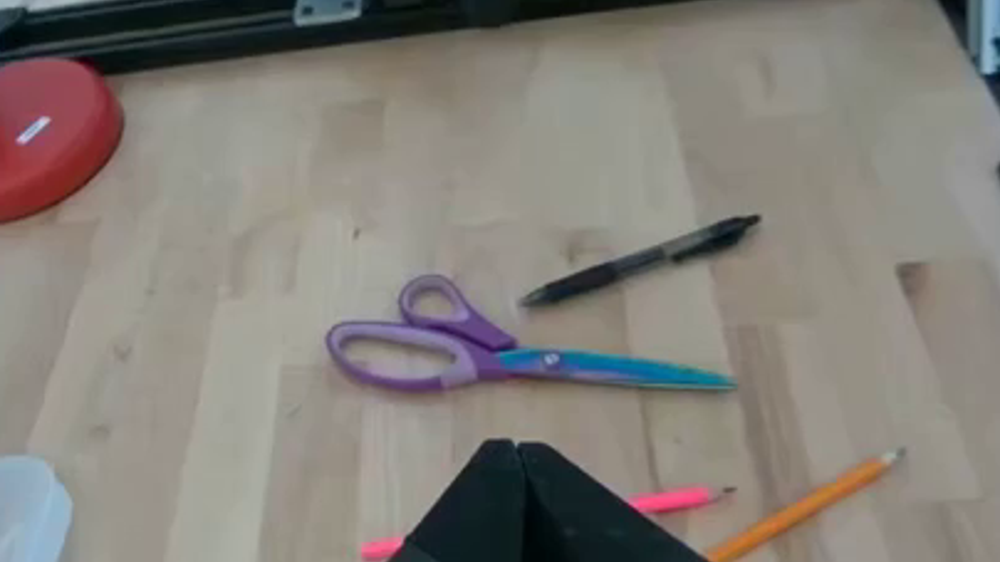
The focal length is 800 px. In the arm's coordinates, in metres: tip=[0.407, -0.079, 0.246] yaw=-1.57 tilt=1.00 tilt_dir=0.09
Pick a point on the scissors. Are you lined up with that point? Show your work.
Scissors: pixel (491, 352)
Where the gripper would land if lowered straight down: below the image
Offset right in the image ≈ -0.020 m
Offset up in the image ≈ 0.194 m
Image right, in the arm's axes = (cos(yaw), sin(yaw)) = (cos(-1.57), sin(-1.57)) = (0.001, -1.000)
Image up, in the arm's axes = (-sin(yaw), cos(yaw)) = (1.000, 0.001)
Move = offset right × image right + offset up × image up = -0.020 × (0.001, -1.000) + 0.194 × (1.000, 0.001) = (0.194, 0.020) m
New position = tip + move = (0.407, -0.079) + (0.194, 0.020) = (0.601, -0.059) m
Distance to move = √(0.194² + 0.020²) = 0.195 m
Lined up (within 0.02 m)? 0.195 ≥ 0.02, so no
